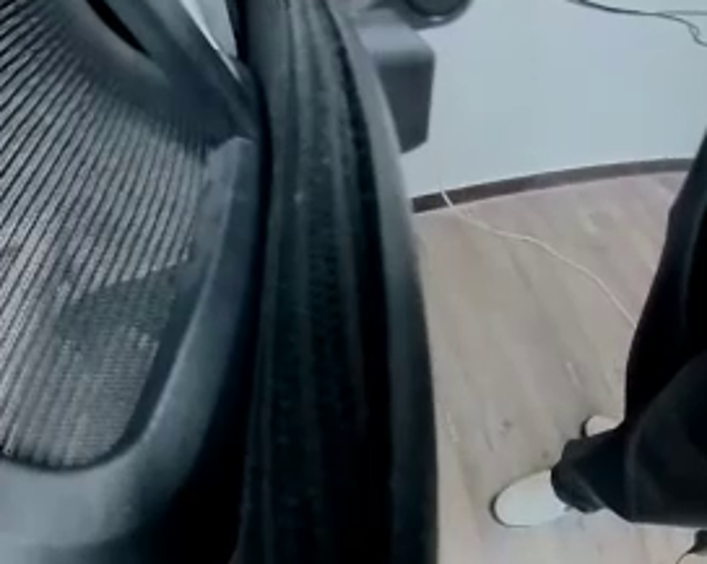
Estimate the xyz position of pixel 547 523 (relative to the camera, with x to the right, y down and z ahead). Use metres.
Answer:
(0.533, 0.595, 0.854)

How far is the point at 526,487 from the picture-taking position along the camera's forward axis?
891mm

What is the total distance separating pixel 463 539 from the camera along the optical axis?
0.845 meters

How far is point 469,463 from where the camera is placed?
969 mm

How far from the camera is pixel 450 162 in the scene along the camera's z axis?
4.721ft

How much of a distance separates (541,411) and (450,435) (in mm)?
281

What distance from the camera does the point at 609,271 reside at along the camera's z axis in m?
1.341

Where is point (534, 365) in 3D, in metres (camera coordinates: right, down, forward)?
(0.552, 0.229, 1.140)

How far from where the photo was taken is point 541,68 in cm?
122.6

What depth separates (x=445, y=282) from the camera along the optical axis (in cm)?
134.5

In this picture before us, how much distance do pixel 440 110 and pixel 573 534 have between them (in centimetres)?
129.7

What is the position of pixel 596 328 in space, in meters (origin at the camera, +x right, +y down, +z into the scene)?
(0.792, 0.115, 1.204)

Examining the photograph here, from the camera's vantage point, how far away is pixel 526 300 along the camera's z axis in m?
1.283

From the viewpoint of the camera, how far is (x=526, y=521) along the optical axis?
2.760 ft

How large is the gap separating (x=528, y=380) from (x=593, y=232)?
71.6 cm
